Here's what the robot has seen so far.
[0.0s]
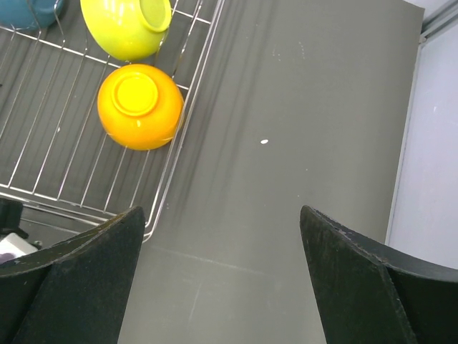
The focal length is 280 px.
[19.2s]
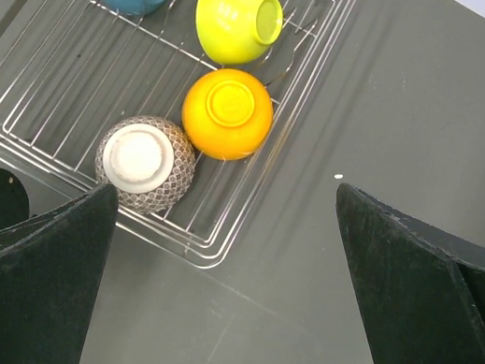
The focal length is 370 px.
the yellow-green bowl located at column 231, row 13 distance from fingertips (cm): 29.0
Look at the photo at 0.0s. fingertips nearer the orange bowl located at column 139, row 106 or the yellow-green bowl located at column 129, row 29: orange bowl
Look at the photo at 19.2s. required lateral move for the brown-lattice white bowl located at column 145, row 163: left
